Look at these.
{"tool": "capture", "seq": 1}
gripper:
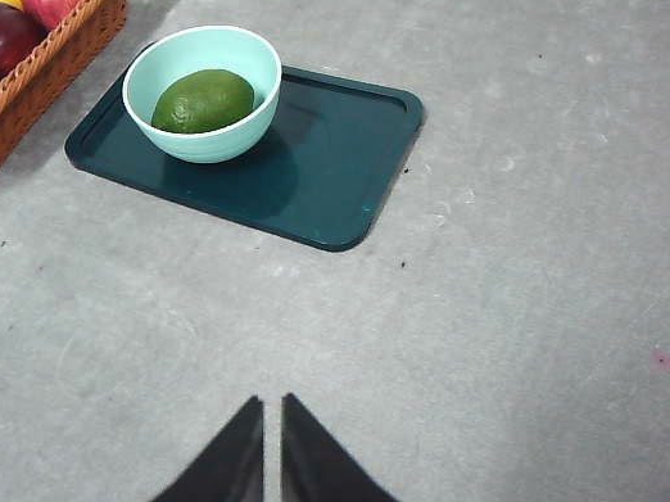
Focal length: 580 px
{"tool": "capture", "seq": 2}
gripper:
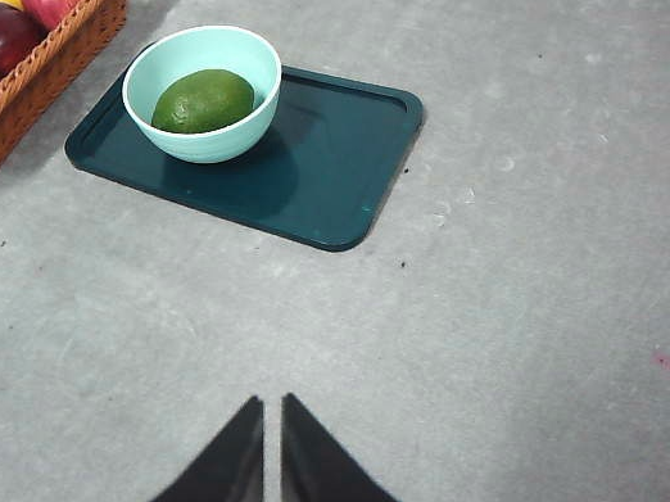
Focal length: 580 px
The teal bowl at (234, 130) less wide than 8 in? Yes
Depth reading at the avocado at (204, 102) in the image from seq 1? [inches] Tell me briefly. I'd estimate 16.8 in.
